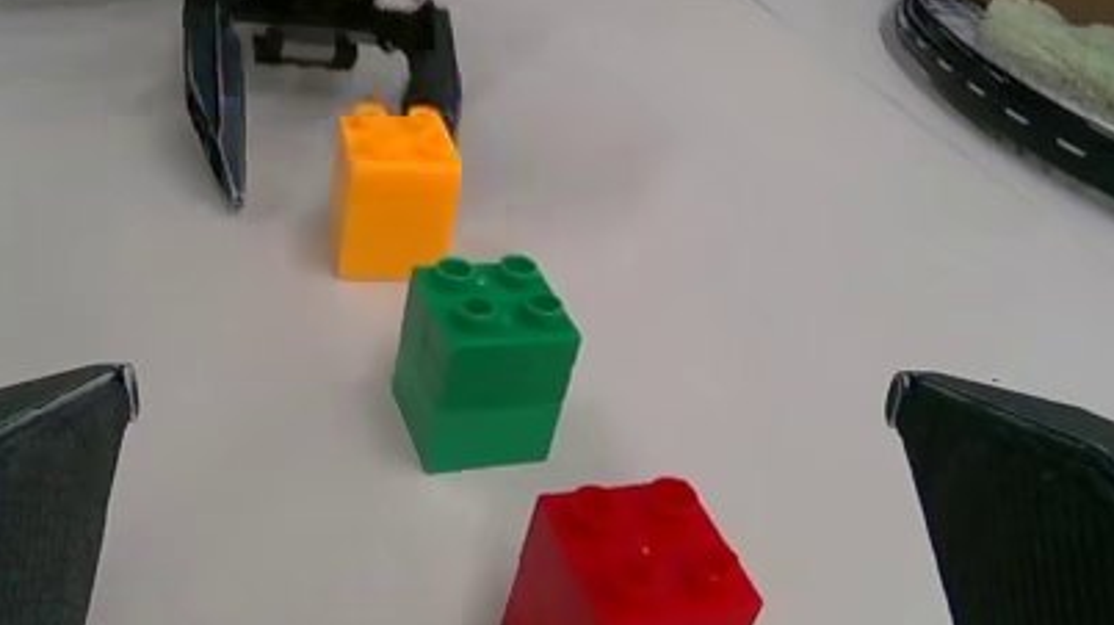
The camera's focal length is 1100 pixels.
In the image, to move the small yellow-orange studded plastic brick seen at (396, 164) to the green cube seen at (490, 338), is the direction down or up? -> down
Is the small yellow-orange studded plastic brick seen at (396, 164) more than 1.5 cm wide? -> yes
